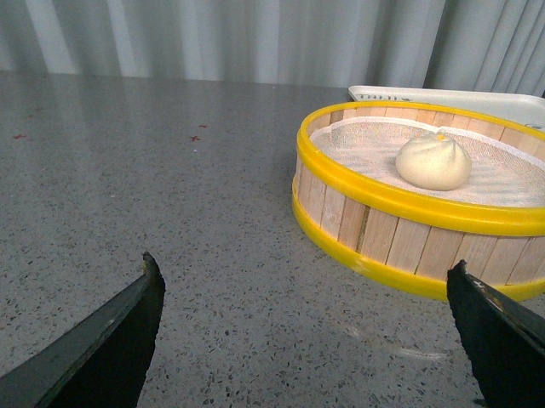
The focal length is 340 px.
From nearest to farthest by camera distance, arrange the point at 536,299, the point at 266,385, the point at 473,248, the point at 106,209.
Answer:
the point at 266,385
the point at 473,248
the point at 536,299
the point at 106,209

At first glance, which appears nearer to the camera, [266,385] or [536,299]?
[266,385]

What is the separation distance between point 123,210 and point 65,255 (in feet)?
0.202

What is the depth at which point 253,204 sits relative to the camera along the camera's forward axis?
0.297 meters

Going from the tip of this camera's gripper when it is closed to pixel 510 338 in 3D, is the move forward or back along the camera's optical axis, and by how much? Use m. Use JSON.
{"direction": "back", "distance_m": 0.026}

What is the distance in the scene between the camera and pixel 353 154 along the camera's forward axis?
1.082 ft

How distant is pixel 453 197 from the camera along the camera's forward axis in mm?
265

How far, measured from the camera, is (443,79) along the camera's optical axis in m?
0.715

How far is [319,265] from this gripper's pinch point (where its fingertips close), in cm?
13.5

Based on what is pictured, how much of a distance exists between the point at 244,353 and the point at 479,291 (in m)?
0.123

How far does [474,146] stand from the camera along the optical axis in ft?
1.121

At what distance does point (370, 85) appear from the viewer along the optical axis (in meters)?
0.731

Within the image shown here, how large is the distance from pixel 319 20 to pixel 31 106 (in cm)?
53.3

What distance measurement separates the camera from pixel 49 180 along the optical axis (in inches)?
12.54

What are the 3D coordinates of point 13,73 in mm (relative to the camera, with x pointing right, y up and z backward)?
(-543, 285, -706)

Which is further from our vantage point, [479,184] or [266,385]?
[479,184]

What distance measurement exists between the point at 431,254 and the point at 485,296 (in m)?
0.121

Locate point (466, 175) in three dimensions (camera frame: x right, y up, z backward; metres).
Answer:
(0.160, 0.028, -0.279)

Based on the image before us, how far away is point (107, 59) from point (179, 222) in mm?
616

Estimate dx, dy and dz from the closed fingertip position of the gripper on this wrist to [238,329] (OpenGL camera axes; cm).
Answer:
(-2.8, -4.5, -8.4)

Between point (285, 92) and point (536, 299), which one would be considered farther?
point (285, 92)

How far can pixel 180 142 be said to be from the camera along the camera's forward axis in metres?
0.414

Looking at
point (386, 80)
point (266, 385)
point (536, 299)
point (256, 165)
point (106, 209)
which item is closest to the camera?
point (266, 385)

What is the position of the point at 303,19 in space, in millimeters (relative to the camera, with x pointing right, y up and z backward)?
(62, 376, -670)

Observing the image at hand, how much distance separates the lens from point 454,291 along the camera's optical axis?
9.7cm

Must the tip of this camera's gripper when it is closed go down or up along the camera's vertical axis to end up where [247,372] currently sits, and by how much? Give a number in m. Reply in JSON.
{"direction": "down", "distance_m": 0.059}

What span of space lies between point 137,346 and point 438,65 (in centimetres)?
81.3
